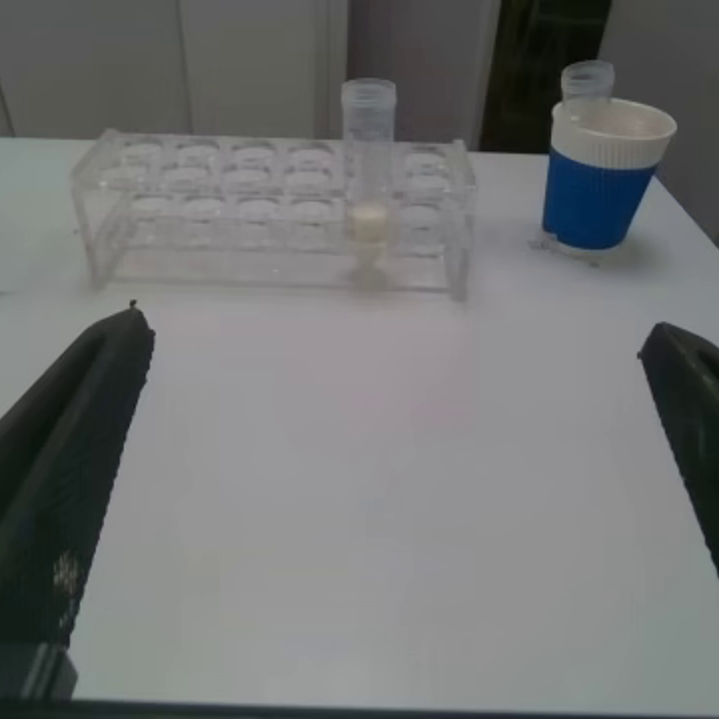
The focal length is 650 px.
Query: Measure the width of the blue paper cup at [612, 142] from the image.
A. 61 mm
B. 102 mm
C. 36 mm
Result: A
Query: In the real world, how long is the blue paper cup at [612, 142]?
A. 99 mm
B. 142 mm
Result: A
